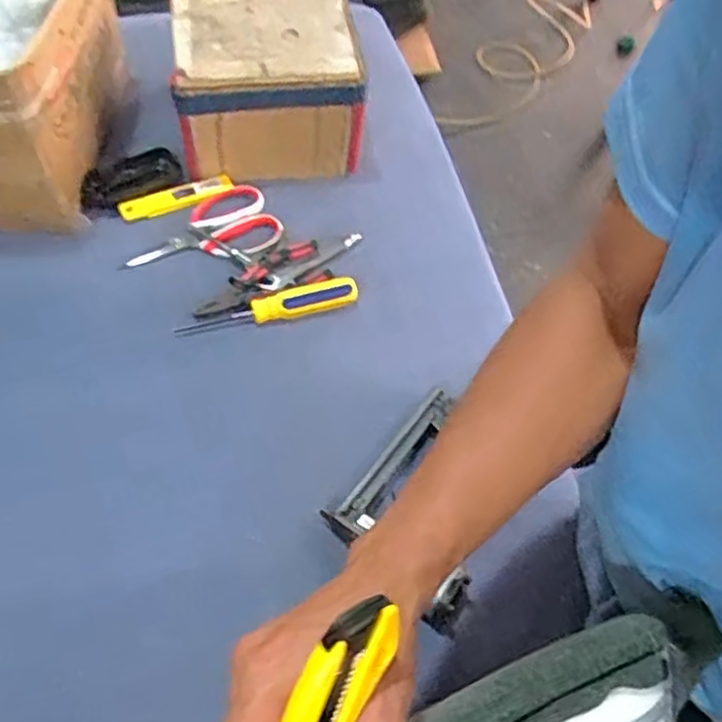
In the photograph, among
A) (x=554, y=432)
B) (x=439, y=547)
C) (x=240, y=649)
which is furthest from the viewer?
(x=554, y=432)

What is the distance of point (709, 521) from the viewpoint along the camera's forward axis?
0.315m

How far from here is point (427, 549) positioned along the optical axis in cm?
33.4

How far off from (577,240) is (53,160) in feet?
4.605

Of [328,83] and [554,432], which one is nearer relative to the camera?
[554,432]

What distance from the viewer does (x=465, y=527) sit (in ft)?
1.143

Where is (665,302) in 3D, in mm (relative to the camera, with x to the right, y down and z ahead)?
(144, -27, 340)

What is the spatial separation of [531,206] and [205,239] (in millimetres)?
1404

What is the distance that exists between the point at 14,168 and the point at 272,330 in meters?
0.315

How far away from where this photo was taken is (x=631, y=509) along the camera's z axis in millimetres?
390

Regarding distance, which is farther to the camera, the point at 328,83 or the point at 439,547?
the point at 328,83

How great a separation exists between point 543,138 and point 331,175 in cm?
151.1

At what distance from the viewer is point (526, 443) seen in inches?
14.56

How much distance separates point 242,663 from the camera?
0.945 feet

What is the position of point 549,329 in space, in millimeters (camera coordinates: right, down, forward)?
(103, -16, 389)

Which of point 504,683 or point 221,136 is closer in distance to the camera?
point 504,683

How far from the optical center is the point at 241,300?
73.7 centimetres

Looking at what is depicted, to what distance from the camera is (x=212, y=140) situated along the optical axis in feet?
2.592

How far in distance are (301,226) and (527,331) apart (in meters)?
0.471

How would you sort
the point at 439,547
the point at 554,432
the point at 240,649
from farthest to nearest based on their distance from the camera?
1. the point at 554,432
2. the point at 439,547
3. the point at 240,649

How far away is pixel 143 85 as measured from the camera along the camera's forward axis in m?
0.965

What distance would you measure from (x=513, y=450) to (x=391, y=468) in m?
0.271

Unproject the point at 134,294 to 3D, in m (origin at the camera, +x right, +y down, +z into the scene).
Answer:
(-0.253, -0.073, 0.756)
